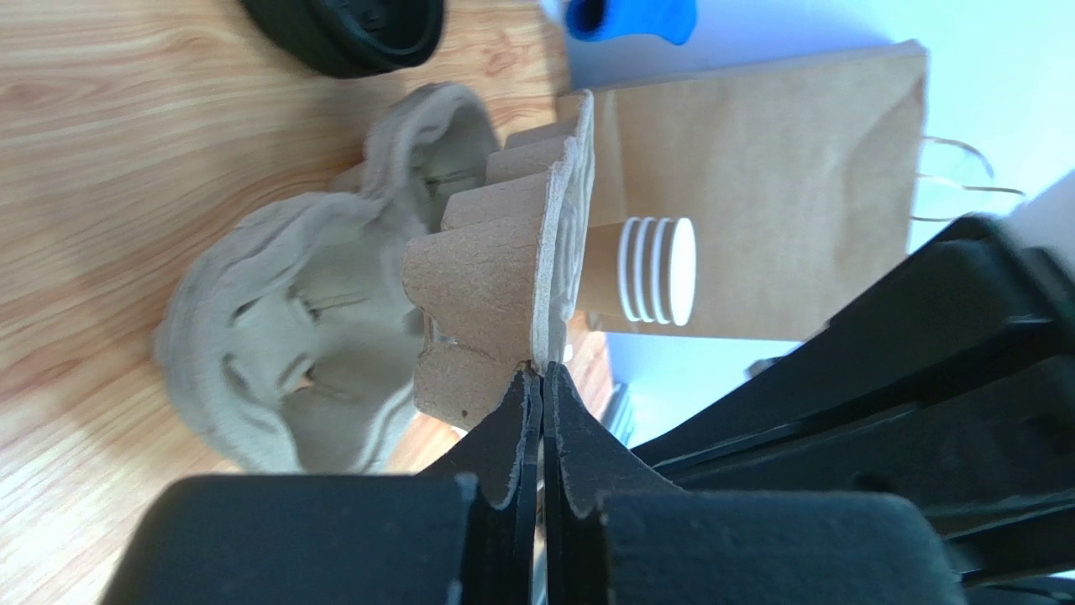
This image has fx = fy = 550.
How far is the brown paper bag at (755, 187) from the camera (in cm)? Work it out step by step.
Real size ≈ 26.2 cm
Endpoints: (751, 338), (760, 65)
Size in the image = sqrt((760 - 751)^2 + (338 - 65)^2) = 273 px
Depth = focal length * real size / size in the image = 550 * 26.2 / 273 = 52.8 cm
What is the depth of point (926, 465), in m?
0.111
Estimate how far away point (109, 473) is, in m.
0.182
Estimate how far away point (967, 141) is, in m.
0.528
